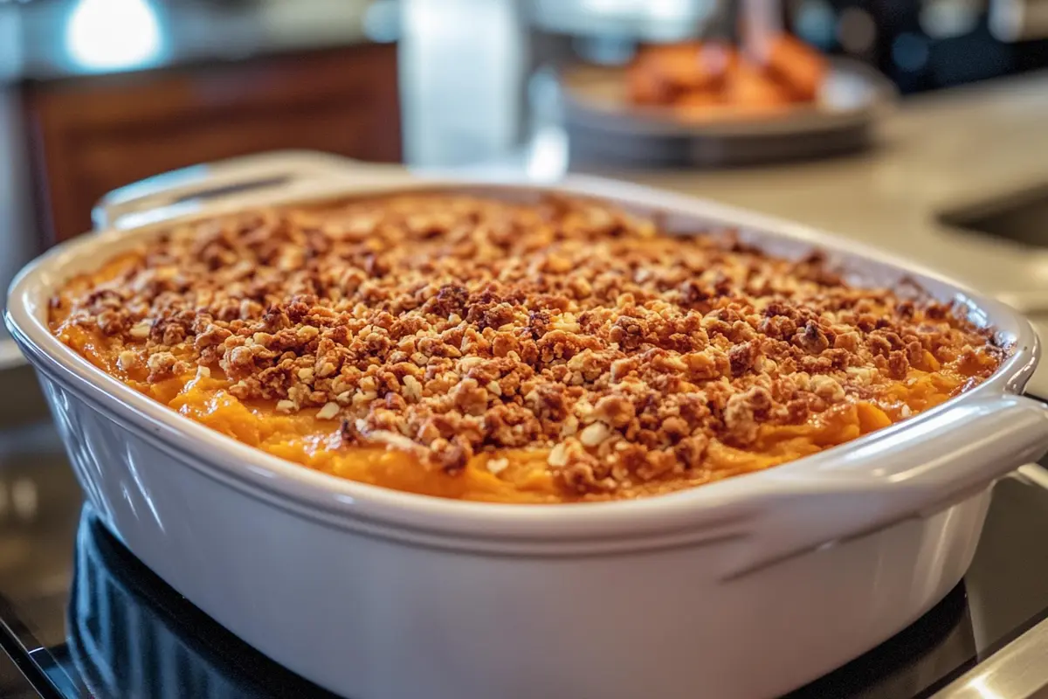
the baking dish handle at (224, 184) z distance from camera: 64.4 cm.
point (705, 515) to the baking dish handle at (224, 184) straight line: 30.3 cm.
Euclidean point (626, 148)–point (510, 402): 40.7 cm.
